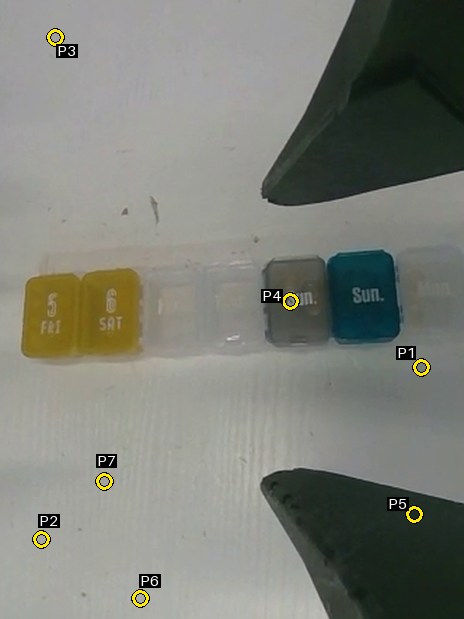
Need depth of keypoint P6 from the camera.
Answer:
241 mm
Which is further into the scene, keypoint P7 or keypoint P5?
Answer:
keypoint P7
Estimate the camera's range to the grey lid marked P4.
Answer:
243 mm
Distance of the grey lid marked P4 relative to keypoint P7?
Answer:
123 mm
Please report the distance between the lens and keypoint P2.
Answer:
254 mm
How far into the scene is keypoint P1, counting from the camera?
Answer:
249 mm
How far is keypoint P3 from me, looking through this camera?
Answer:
329 mm
